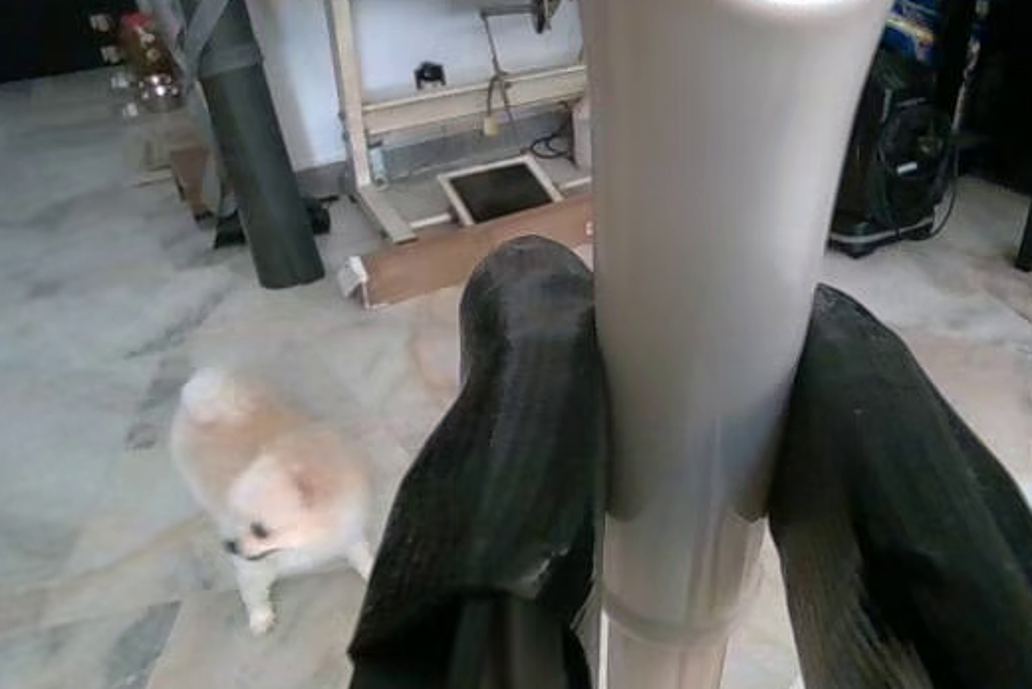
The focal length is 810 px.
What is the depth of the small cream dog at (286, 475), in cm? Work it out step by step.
True span: about 16.9 cm
Endpoints: (208, 512), (347, 448)
Apparent span = sqrt((347 - 208)^2 + (512 - 448)^2) = 153 px
Distance = focal length * true span / apparent span = 810 * 16.9 / 153 = 89.5 cm
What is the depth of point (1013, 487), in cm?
6.8
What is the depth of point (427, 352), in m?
1.443
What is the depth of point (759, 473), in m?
0.083
